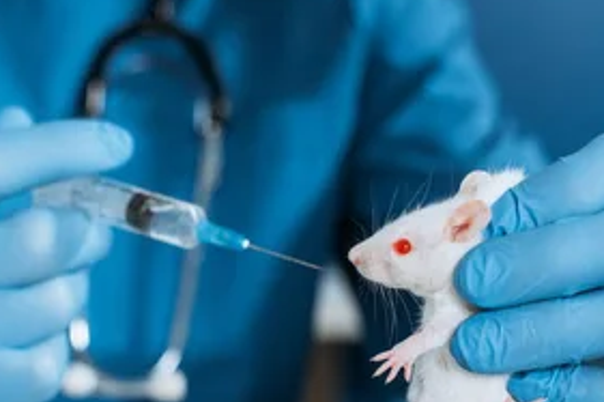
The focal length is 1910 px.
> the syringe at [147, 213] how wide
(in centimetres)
1.2
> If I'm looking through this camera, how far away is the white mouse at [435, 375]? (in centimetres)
45.6
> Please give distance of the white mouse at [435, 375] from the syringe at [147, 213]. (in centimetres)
12.1
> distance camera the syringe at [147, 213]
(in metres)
0.540
